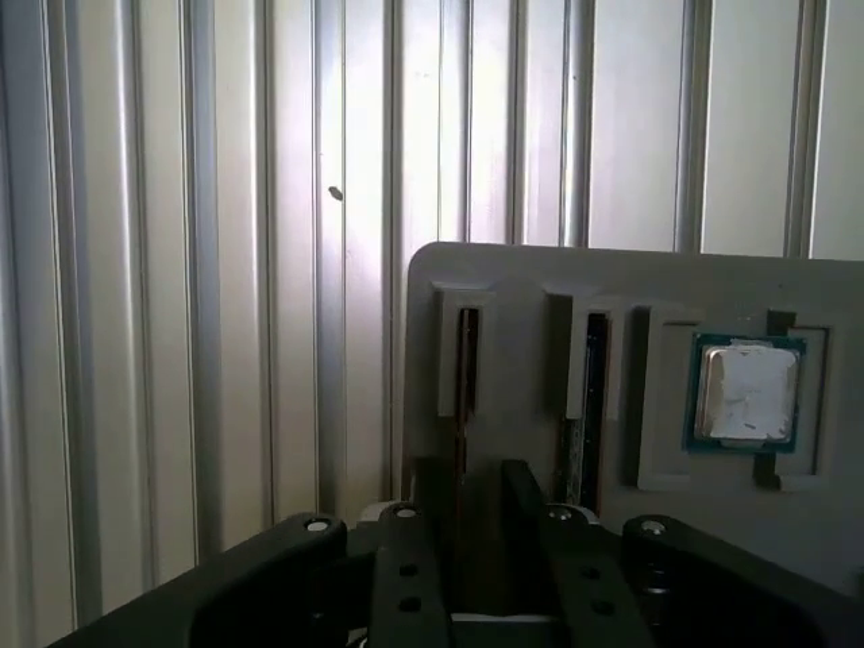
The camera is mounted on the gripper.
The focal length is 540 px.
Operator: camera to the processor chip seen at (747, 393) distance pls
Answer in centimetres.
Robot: 16.3 cm
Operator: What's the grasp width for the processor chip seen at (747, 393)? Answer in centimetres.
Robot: 3.4 cm
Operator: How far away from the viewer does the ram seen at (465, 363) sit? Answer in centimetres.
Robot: 14.8 cm
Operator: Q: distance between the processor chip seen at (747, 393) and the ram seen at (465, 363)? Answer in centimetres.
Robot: 9.0 cm
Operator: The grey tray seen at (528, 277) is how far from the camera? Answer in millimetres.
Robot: 166 mm
